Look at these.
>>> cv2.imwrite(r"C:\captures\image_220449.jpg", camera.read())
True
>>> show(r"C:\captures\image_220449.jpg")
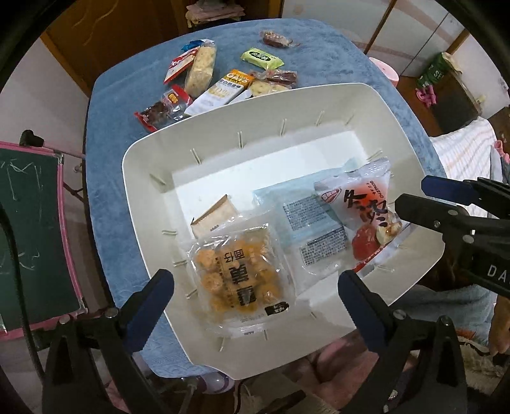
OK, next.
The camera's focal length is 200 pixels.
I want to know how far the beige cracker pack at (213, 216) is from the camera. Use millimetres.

~220 mm

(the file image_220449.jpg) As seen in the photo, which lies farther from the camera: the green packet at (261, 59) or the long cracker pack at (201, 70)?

the green packet

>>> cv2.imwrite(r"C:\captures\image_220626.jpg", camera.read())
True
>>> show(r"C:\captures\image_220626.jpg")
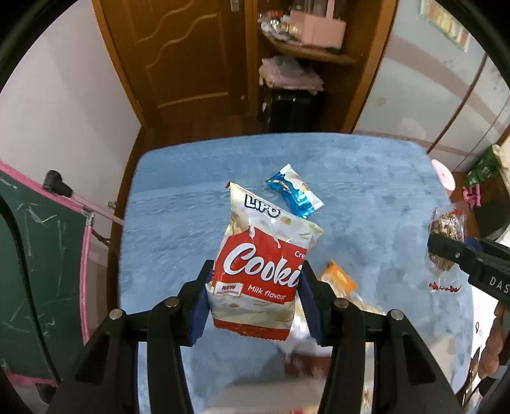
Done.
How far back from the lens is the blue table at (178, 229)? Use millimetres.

~261 mm

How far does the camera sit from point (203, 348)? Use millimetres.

~197 mm

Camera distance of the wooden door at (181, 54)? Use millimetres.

~828 mm

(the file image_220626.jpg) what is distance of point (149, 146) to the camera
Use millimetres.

~1218 mm

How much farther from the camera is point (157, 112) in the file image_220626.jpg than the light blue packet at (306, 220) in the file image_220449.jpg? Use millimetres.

985 mm

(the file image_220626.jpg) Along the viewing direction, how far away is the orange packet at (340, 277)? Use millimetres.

~214 mm

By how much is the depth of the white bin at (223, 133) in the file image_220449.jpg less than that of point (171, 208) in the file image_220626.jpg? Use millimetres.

67 mm

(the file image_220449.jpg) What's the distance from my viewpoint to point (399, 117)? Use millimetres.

~278 mm

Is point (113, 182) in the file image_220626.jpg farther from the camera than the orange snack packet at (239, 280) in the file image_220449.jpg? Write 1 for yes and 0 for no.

1

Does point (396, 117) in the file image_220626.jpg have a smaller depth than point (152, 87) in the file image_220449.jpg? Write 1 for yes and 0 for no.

0

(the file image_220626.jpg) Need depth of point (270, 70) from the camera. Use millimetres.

~816 mm

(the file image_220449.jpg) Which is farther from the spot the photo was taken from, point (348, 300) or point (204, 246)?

point (204, 246)

